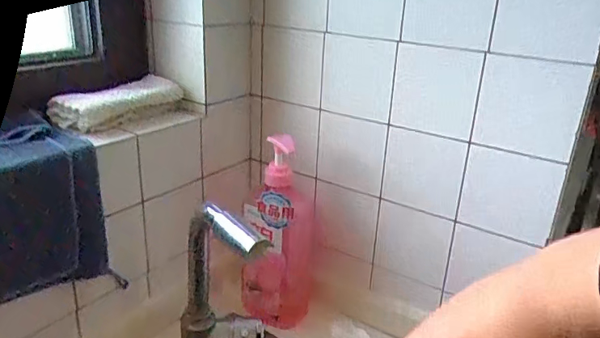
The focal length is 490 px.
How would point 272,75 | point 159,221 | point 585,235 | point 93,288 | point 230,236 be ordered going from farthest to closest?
point 272,75, point 159,221, point 93,288, point 230,236, point 585,235

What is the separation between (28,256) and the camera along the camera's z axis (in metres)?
0.51

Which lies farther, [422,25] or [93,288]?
[93,288]

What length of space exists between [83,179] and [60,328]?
0.560ft

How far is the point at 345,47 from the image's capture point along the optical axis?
0.61 meters

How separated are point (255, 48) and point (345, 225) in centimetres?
27.2

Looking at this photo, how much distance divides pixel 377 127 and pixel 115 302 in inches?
14.87

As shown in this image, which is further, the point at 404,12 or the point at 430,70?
the point at 430,70

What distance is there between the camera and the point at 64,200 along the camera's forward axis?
512 mm

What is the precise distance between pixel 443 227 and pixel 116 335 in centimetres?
41.1

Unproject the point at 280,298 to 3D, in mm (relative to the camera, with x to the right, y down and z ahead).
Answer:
(-25, 173, 657)

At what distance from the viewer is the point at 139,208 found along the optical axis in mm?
597

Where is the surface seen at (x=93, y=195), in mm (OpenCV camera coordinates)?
(-223, 28, 532)

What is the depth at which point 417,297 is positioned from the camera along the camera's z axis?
0.63 meters

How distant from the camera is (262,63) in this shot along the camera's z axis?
691 millimetres

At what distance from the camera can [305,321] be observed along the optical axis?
672 millimetres

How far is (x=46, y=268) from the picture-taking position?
52.0cm

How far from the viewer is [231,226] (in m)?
0.44

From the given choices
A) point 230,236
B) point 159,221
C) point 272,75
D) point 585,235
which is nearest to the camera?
point 585,235

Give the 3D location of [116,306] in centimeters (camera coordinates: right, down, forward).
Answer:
(-21.9, 16.3, 58.8)

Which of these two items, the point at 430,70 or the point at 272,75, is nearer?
the point at 430,70

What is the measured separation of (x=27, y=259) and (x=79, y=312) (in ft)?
0.29

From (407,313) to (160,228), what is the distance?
33.4cm
